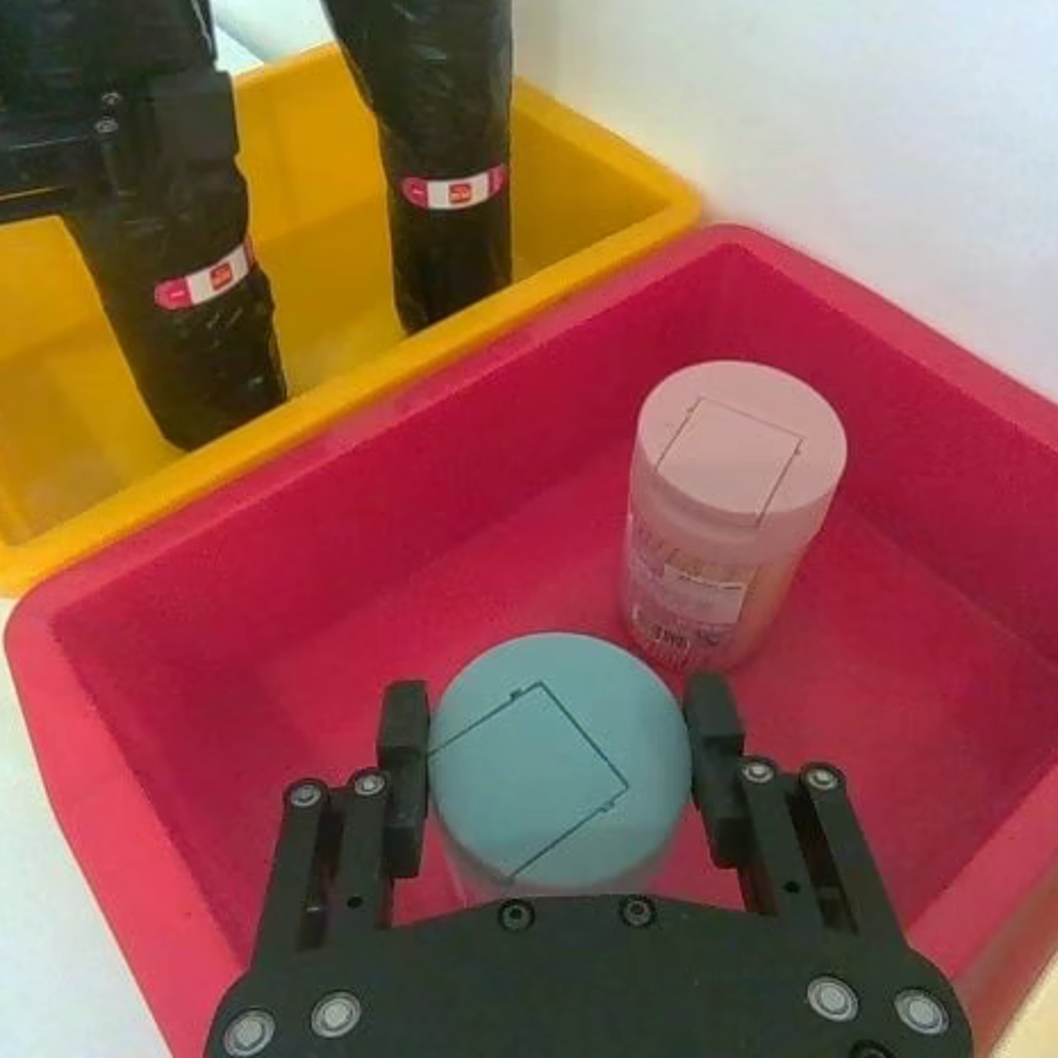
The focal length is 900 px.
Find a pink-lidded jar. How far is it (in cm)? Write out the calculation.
Pixel: (729, 513)
Endpoints: (630, 500), (818, 533)
Apparent size = sqrt((818 - 630)^2 + (533 - 500)^2) = 191 px
Actual size ≈ 4.5 cm
Depth = focal length * actual size / apparent size = 900 * 4.5 / 191 = 21.2 cm
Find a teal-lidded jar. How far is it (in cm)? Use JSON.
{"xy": [554, 765], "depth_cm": 15.4}
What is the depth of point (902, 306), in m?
0.263
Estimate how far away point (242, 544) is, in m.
0.222
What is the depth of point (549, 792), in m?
0.152
